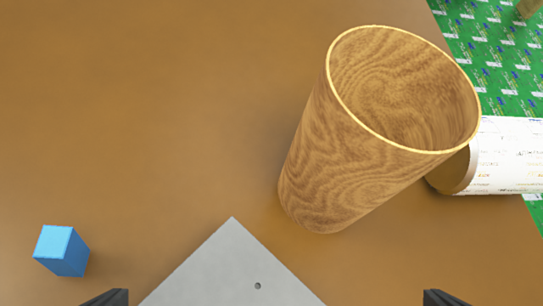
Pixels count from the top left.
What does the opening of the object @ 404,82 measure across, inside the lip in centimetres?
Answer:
around 9 cm
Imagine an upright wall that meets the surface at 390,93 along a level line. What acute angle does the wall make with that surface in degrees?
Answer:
around 3°
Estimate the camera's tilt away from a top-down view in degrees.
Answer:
around 33°
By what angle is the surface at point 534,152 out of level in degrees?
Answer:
around 27°
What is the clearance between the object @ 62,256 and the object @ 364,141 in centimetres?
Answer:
around 15 cm
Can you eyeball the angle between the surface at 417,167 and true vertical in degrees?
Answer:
around 2°
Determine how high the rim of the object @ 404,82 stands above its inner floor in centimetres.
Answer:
around 14 cm
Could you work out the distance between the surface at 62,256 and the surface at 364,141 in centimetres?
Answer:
around 18 cm
